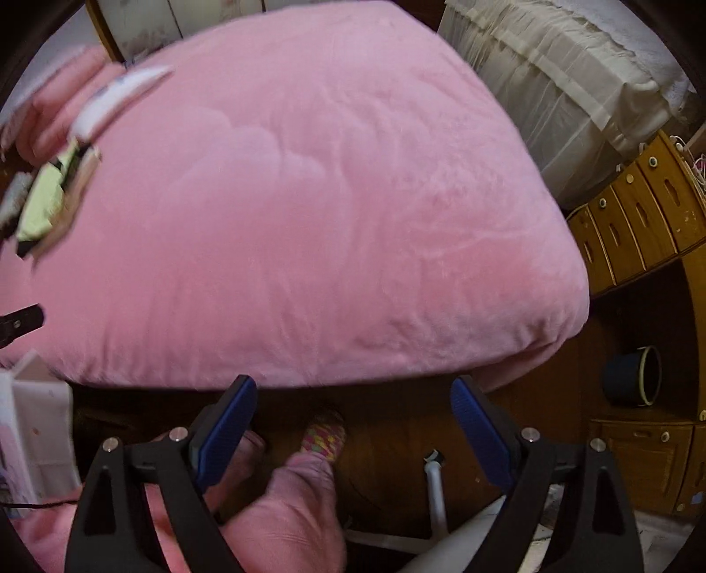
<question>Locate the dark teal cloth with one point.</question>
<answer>not in the image</answer>
